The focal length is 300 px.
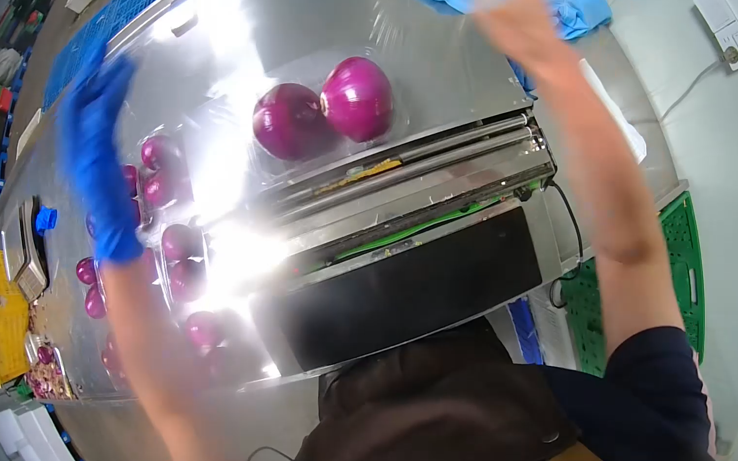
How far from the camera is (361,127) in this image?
298mm

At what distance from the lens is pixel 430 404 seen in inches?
9.10

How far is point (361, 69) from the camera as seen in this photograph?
0.283 meters

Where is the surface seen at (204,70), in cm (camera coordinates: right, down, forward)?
(-38.5, -36.3, 54.5)

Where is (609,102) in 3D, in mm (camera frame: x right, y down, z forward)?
(545, -292, 475)

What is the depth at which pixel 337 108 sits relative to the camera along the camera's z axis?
287 mm

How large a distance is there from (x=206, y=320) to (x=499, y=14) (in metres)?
0.616

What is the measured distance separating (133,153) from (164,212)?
7.04 inches

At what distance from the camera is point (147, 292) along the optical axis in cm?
47.8

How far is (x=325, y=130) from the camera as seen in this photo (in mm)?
321

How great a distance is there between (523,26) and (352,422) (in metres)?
0.349

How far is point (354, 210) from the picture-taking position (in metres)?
0.363

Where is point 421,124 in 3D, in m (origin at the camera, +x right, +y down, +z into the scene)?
(0.063, -0.131, 0.350)

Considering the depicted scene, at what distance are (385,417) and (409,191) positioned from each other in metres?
0.252

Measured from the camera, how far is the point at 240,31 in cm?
52.5

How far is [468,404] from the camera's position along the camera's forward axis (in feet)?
0.710
